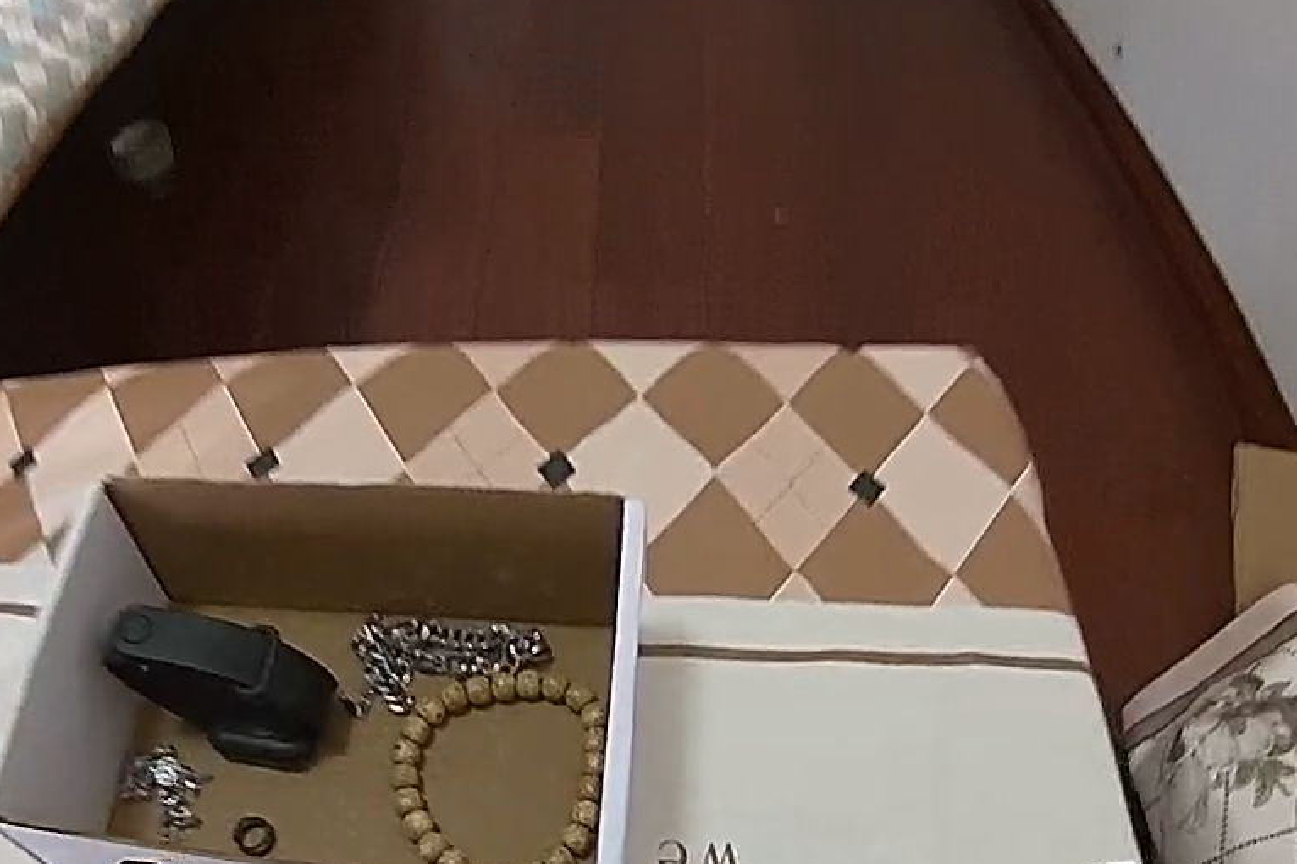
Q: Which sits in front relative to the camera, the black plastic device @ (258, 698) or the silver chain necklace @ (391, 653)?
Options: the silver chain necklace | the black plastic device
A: the black plastic device
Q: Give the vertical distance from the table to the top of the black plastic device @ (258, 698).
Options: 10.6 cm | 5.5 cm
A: 5.5 cm
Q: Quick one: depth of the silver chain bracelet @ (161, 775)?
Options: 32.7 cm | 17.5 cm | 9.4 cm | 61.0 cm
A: 32.7 cm
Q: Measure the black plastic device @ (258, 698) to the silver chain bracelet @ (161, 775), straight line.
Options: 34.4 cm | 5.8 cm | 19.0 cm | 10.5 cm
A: 5.8 cm
